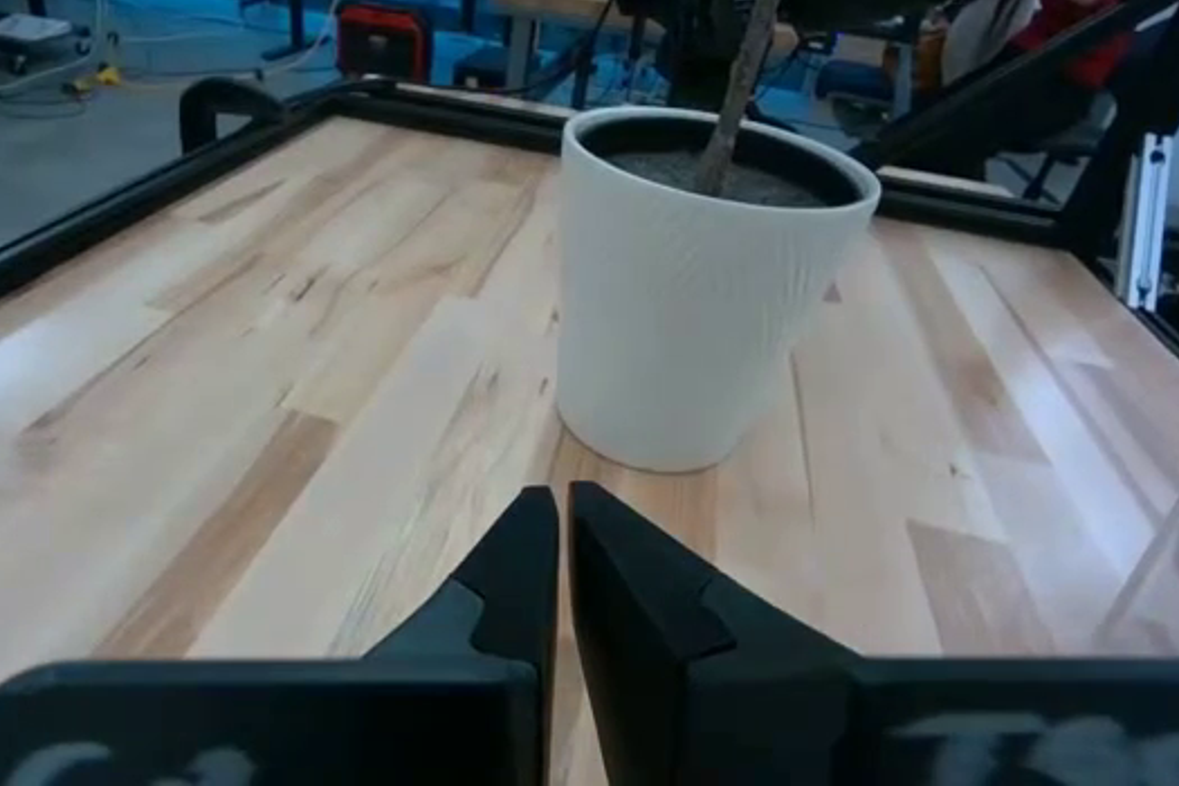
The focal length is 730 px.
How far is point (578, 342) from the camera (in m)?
0.332
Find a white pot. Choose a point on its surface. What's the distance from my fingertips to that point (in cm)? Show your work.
Where the fingertips would meet: pixel (559, 515), depth ≈ 11.0 cm
White pot: pixel (697, 272), depth ≈ 27.4 cm
Forward = object depth - fingertip depth = 27.4 - 11.0 = 16.4 cm
Right of the fingertips ≈ 6.7 cm
Down from the fingertips ≈ -6.3 cm
Straight-line distance = √(forward² + right² + down²) = √(16.4² + 6.7² + (-6.3)²) = 18.8 cm
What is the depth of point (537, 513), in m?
0.092
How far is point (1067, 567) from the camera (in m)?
0.325
